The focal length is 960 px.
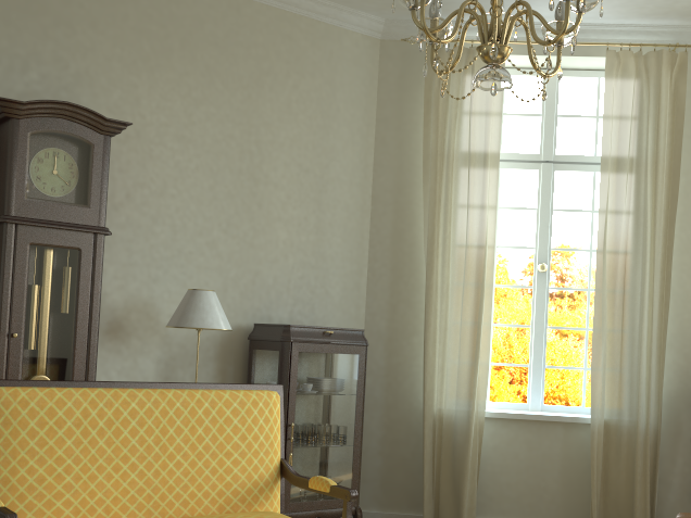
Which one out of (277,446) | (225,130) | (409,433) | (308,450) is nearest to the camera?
(277,446)

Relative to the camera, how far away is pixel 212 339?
244 inches

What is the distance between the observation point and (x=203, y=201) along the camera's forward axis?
6.20m

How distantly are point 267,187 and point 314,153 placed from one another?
453 millimetres

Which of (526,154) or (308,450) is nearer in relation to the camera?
(308,450)

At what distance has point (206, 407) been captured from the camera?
13.2 feet

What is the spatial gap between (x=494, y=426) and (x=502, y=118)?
2.28m

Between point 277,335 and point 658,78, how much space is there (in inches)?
123

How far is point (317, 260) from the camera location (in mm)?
6681

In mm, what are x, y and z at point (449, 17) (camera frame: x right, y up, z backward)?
(338, 779, -3158)

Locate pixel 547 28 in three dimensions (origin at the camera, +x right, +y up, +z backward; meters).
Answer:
(0.65, 0.74, -3.11)

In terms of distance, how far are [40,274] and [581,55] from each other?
157 inches

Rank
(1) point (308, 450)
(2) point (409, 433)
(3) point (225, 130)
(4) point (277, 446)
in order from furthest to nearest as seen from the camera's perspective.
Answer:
(2) point (409, 433) → (3) point (225, 130) → (1) point (308, 450) → (4) point (277, 446)

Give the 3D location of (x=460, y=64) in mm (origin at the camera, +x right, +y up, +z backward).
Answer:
(806, 1358, -6799)

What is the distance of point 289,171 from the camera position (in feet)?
21.6

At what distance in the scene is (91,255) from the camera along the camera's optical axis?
5.24 metres

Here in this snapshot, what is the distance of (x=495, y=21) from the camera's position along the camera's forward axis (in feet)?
9.92

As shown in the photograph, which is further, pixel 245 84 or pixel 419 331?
pixel 419 331

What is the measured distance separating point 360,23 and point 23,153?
2.77 metres

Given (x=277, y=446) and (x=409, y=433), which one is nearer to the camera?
(x=277, y=446)

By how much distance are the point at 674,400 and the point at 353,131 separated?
2.92 metres

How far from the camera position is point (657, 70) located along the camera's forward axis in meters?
6.54

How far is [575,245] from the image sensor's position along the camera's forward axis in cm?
701
